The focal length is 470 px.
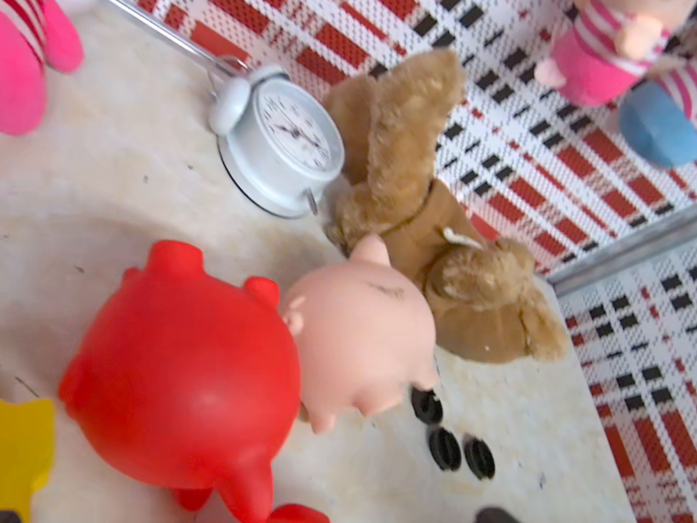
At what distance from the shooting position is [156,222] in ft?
1.078

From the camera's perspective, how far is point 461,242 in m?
0.435

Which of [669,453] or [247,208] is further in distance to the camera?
[669,453]

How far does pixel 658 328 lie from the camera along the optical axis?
2.657 feet

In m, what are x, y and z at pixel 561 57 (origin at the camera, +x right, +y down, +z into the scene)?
(0.188, -0.177, 0.493)

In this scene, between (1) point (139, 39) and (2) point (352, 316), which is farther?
(1) point (139, 39)

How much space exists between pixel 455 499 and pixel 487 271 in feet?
0.626

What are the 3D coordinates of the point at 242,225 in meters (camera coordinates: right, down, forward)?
(-0.093, -0.029, 0.396)

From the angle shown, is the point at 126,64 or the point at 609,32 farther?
the point at 609,32

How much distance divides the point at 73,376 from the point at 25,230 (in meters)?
0.113

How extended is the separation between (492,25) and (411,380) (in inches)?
15.84

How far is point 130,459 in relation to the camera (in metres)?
0.189

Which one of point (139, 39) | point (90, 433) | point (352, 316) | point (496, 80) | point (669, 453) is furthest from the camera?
point (669, 453)

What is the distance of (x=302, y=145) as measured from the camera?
1.401 feet

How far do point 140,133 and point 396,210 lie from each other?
22.5 cm

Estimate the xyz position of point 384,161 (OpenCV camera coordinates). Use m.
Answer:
(0.025, -0.078, 0.411)

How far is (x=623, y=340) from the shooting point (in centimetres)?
83.3

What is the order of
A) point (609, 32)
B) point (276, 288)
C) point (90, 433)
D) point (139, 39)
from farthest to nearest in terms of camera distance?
point (609, 32) → point (139, 39) → point (276, 288) → point (90, 433)

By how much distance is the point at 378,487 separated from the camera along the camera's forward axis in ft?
1.226

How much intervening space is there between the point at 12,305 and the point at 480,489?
1.388 ft

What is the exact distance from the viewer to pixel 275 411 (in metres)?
0.219

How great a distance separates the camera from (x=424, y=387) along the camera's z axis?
1.097 feet

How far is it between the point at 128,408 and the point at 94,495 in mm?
77
